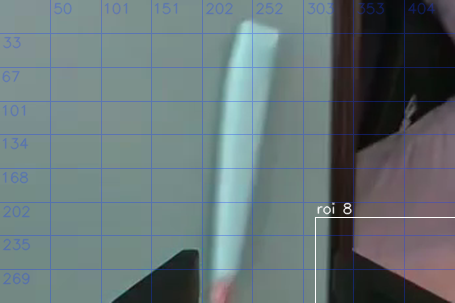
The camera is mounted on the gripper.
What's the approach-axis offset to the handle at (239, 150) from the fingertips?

roughly 8.9 centimeters

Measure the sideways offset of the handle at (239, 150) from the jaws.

left: 0.6 centimeters

